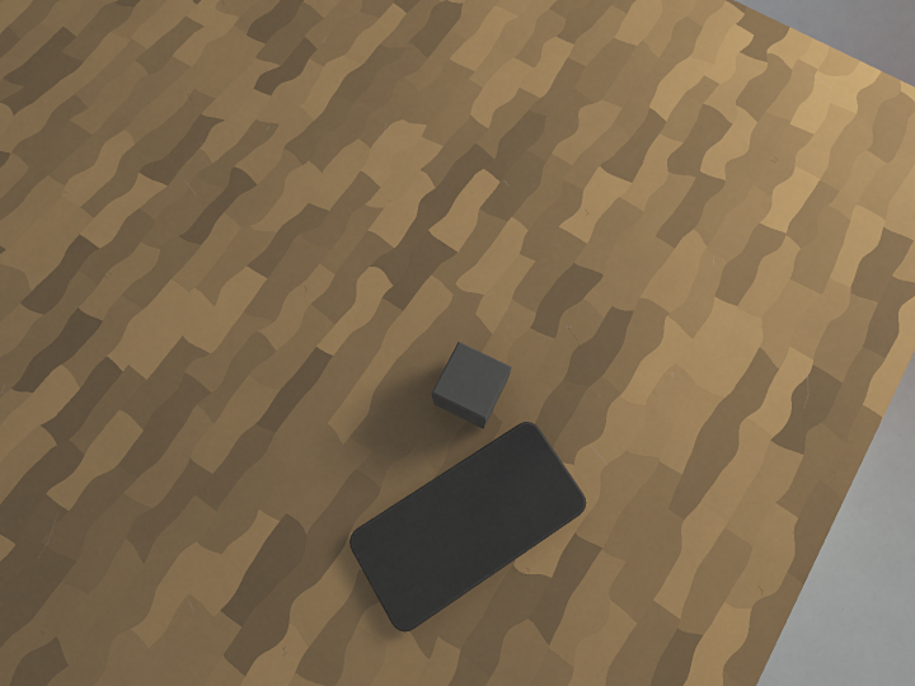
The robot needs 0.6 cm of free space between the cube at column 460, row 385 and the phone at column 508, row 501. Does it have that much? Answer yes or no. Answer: Yes.
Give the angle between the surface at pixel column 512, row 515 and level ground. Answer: 0°.
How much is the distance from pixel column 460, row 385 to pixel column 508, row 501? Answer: 8.2 cm.
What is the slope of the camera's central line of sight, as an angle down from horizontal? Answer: 73°.
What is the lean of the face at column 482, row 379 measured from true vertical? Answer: 90°.
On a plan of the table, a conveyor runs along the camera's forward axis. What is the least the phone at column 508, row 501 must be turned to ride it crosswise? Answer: 32°.
